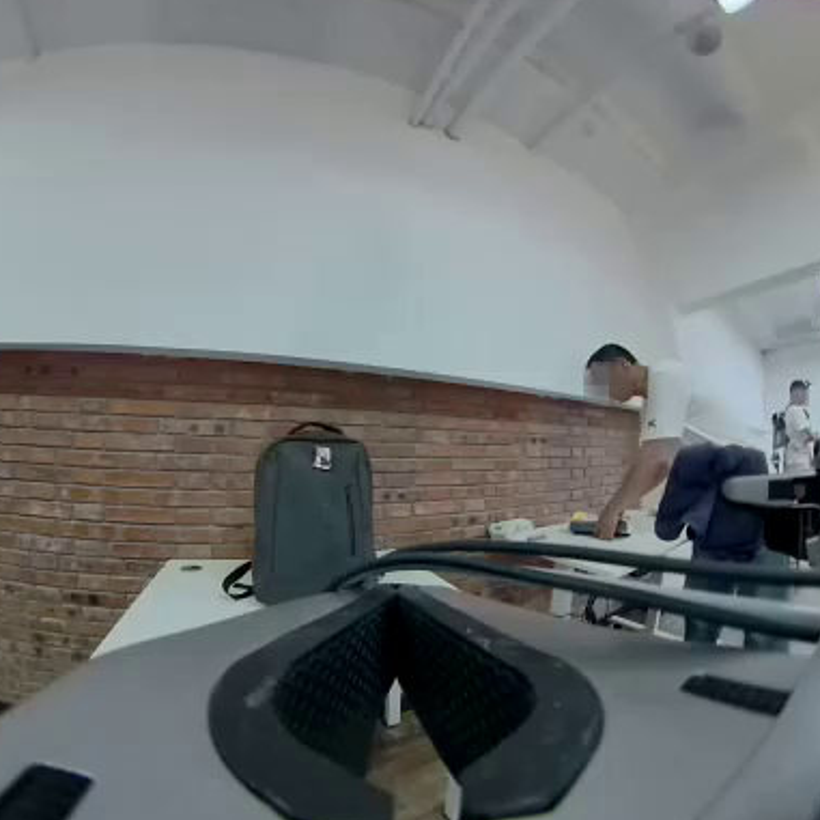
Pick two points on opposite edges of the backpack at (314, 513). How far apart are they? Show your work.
Actual span: about 27.2 cm
Endpoints: (255, 513), (371, 513)
Span in the image = 371 - 255 = 116 px
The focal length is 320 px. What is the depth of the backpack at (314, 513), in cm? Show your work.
Depth = focal length * actual span / span in the image = 320 * 27.2 / 116 = 75.0 cm
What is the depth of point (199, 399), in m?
0.990
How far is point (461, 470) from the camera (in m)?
1.319
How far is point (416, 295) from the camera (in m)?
1.121
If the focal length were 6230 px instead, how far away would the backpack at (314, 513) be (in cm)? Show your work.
Depth = focal length * actual span / span in the image = 6230 * 27.2 / 116 = 1460.8 cm
